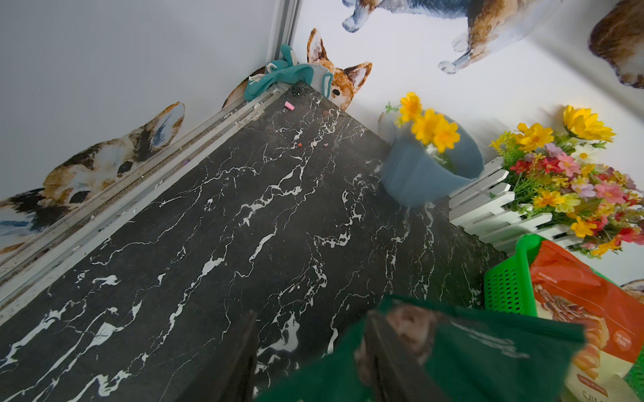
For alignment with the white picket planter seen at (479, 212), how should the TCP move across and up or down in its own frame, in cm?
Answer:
Right 30.3 cm / down 12.5 cm.
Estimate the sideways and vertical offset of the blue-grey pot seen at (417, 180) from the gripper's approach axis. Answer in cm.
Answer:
Right 16.4 cm / down 5.5 cm.
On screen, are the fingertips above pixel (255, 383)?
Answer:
Yes.
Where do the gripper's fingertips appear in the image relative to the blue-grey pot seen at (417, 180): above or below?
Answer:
Below.
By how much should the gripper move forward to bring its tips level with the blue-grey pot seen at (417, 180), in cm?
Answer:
27.3 cm.
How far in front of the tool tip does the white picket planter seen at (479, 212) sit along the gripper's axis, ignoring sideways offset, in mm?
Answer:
294 mm.
